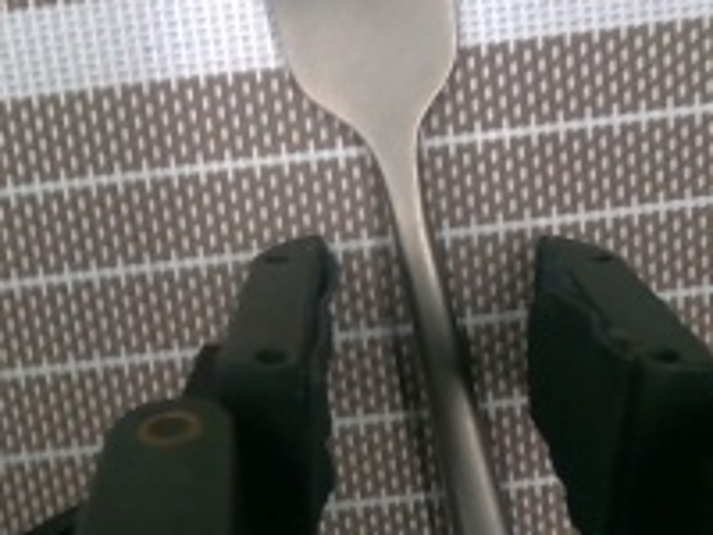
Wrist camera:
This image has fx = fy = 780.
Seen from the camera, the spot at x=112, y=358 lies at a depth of 11.1 cm.
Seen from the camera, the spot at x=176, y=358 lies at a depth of 11.1 cm.
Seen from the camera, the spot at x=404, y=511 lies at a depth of 11.6 cm.
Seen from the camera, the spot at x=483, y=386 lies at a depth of 11.2 cm.
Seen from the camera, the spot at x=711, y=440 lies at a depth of 6.8 cm.
